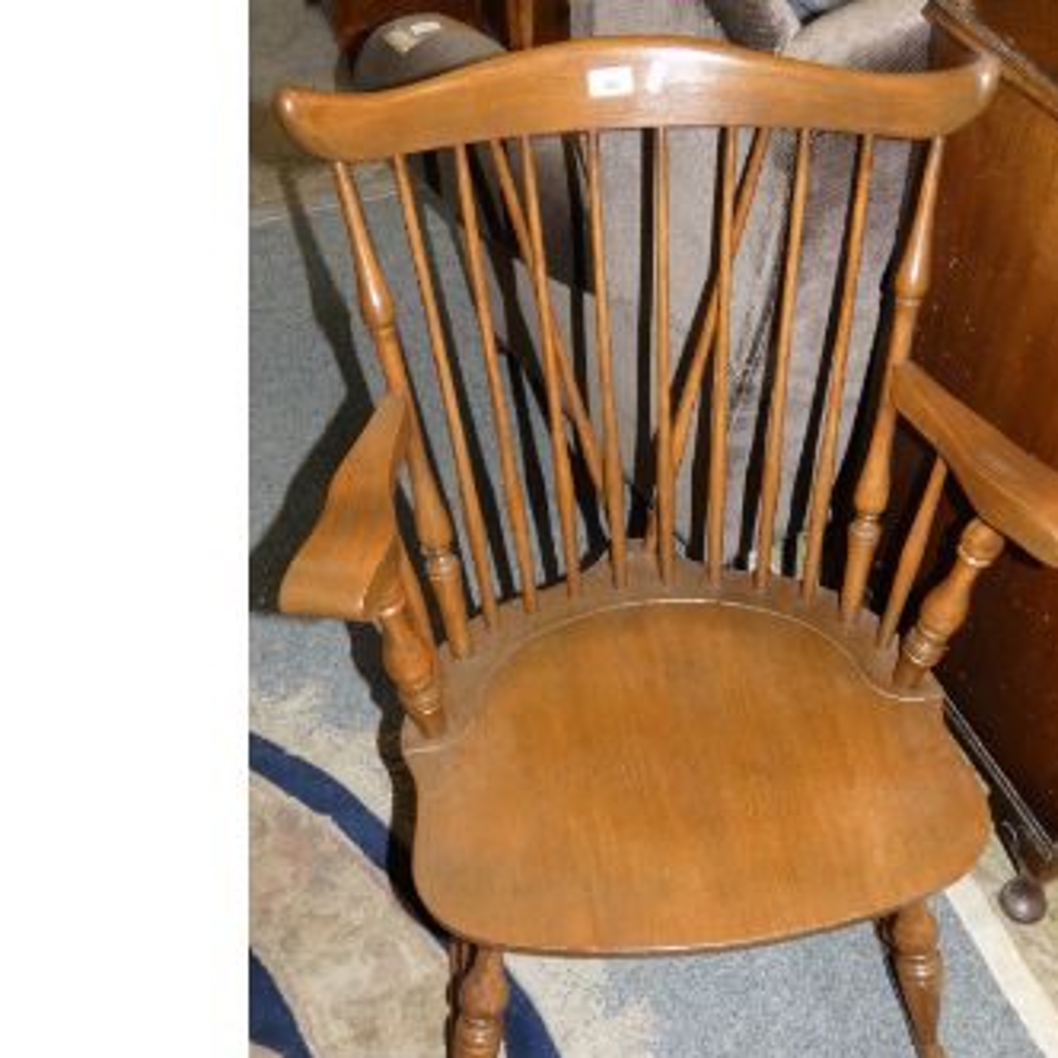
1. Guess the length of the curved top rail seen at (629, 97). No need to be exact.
About 2 ft.
